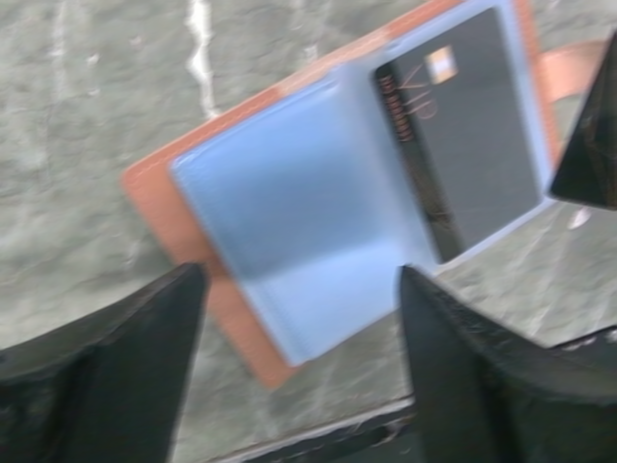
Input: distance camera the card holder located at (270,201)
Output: 16.9 centimeters.
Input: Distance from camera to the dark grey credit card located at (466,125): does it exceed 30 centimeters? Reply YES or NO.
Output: NO
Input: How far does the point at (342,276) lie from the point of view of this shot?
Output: 19.1 centimeters, roughly.
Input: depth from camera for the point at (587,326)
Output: 26.8 centimeters, roughly.
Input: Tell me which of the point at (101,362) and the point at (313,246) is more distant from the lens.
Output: The point at (313,246) is the farther one.
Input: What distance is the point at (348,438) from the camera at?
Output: Estimated at 23.3 centimeters.
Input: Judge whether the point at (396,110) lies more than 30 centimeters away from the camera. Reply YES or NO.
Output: NO
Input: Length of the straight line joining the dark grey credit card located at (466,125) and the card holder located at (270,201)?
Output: Just about 7.9 centimeters.
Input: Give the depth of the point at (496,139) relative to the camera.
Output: Estimated at 19.0 centimeters.
